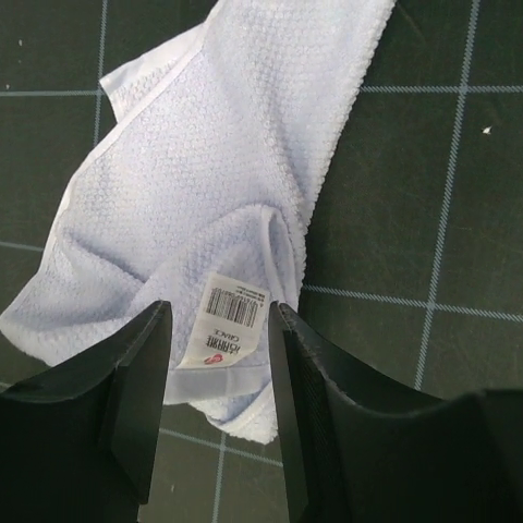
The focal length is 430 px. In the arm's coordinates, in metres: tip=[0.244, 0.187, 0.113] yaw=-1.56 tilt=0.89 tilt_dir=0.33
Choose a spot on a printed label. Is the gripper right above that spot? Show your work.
Printed label: pixel (232, 311)
Spot straight below the gripper: (267, 292)
Gap right in the image ≈ -0.014 m
Gap up in the image ≈ -0.008 m
Image right, in the arm's axes = (cos(yaw), sin(yaw)) = (cos(-1.56), sin(-1.56)) = (0.011, -1.000)
Image up, in the arm's axes = (-sin(yaw), cos(yaw)) = (1.000, 0.011)
Move = gap right × image right + gap up × image up = -0.014 × (0.011, -1.000) + (-0.008) × (1.000, 0.011) = (-0.008, 0.014) m
Goal = tip + move = (0.244, 0.187) + (-0.008, 0.014) = (0.236, 0.201) m
Distance to move = √((-0.008)² + 0.014²) = 0.016 m
Lined up (within 0.02 m)? 0.016 < 0.02, so yes
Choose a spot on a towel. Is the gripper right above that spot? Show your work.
Towel: pixel (201, 187)
Spot straight below the gripper: (267, 292)
Gap right in the image ≈ -0.047 m
Gap up in the image ≈ 0.056 m
Image right, in the arm's axes = (cos(yaw), sin(yaw)) = (cos(-1.56), sin(-1.56)) = (0.011, -1.000)
Image up, in the arm's axes = (-sin(yaw), cos(yaw)) = (1.000, 0.011)
Move = gap right × image right + gap up × image up = -0.047 × (0.011, -1.000) + 0.056 × (1.000, 0.011) = (0.055, 0.048) m
Goal = tip + move = (0.244, 0.187) + (0.055, 0.048) = (0.299, 0.235) m
Distance to move = √(0.055² + 0.048²) = 0.073 m
Lined up (within 0.02 m)? 0.073 ≥ 0.02, so no
